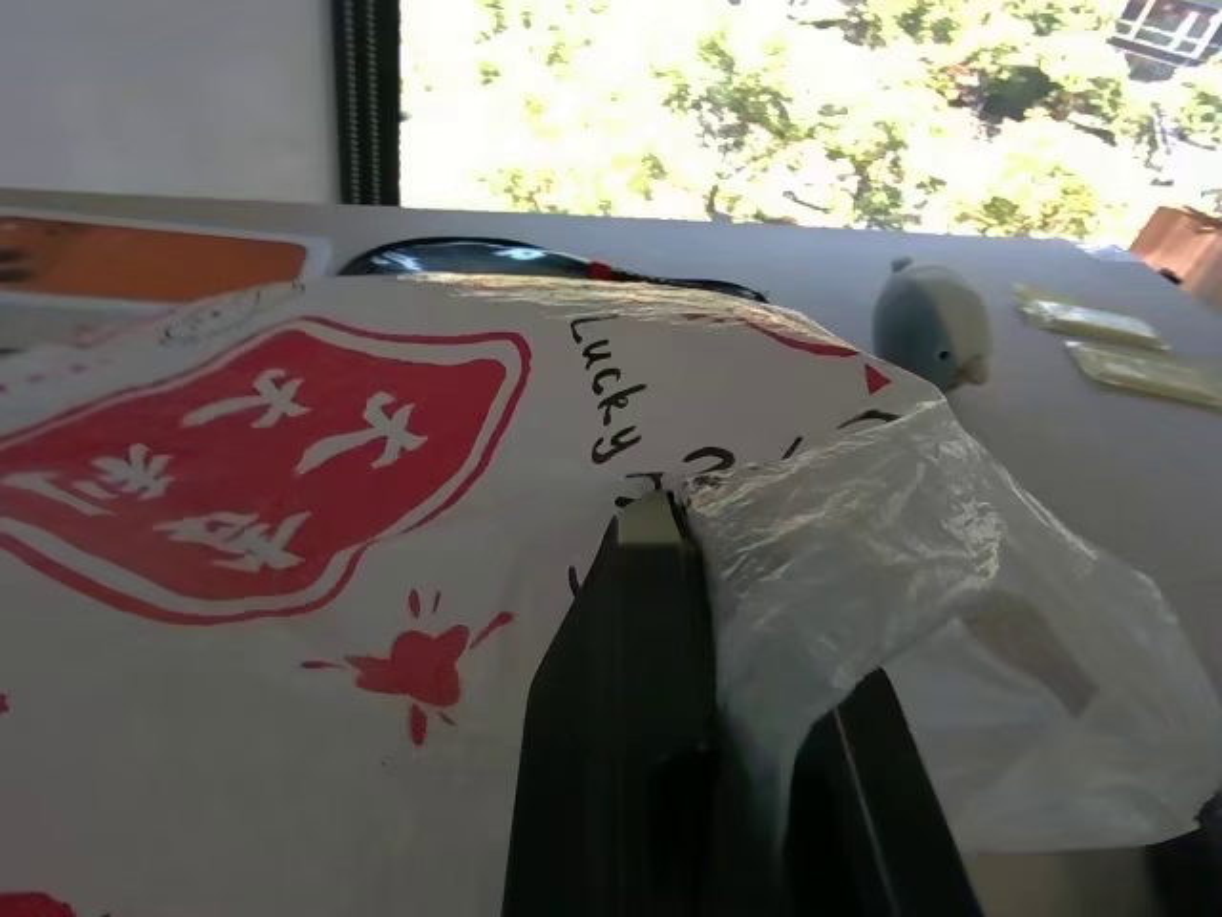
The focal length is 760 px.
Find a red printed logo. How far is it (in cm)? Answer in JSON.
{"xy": [214, 495], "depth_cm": 13.6}
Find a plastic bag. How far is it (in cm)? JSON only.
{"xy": [1054, 688], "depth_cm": 9.2}
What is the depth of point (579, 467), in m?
0.12
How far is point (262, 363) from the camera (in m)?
0.15
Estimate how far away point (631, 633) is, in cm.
7.0
